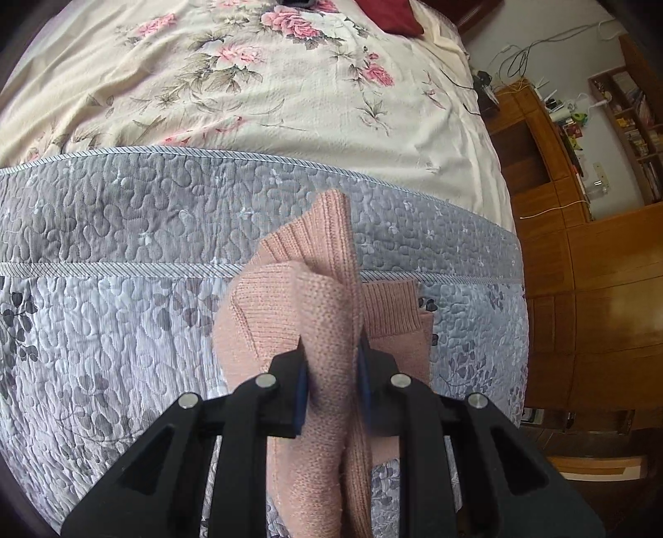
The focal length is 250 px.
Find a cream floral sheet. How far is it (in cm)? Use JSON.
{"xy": [316, 85], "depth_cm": 38.2}
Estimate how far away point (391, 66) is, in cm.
49.2
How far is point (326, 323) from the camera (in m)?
0.105
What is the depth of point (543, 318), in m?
1.180
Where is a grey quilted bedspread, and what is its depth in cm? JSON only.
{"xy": [123, 247], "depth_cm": 22.5}
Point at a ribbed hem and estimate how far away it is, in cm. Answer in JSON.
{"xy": [390, 309], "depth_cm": 34.9}
